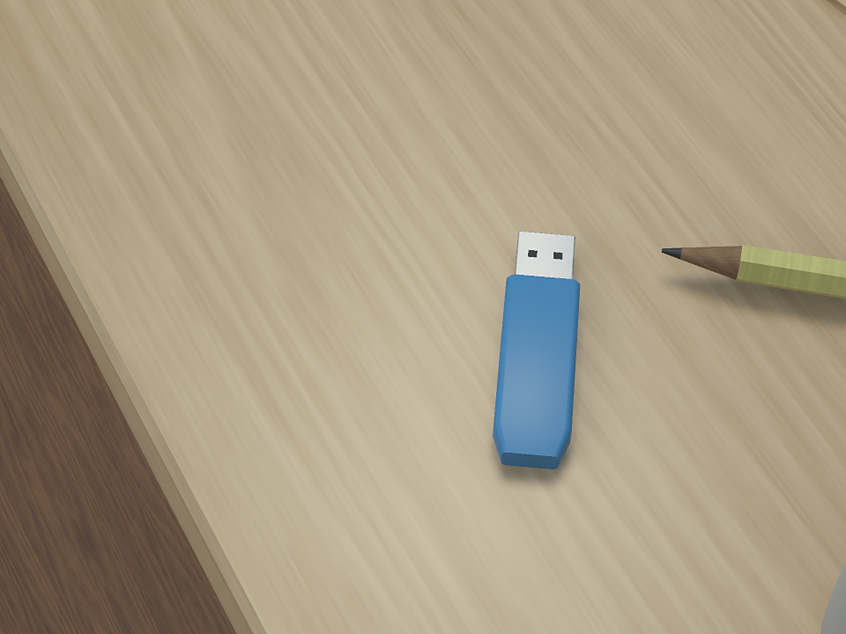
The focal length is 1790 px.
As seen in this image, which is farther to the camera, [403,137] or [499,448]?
[403,137]

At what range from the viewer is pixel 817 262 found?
36.7cm

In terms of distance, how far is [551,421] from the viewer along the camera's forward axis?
13.74 inches

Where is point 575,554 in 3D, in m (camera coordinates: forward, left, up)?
(0.341, -0.029, -0.045)

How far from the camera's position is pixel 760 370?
0.364 meters

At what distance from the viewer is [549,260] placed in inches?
14.64

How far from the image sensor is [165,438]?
1.162 feet

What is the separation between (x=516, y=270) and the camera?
370 millimetres

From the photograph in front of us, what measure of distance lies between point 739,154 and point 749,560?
9.9cm

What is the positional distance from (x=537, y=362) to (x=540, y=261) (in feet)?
0.084

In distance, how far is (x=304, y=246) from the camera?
0.381 m

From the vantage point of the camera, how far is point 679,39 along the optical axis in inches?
16.31

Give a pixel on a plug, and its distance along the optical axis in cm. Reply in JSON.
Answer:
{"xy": [538, 353], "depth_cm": 35.8}

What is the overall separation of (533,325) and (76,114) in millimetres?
117

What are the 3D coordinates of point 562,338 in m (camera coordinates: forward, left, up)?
(0.360, -0.028, -0.004)

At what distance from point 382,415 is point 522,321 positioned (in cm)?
3.4

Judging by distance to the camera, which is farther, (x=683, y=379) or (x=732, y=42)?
(x=732, y=42)
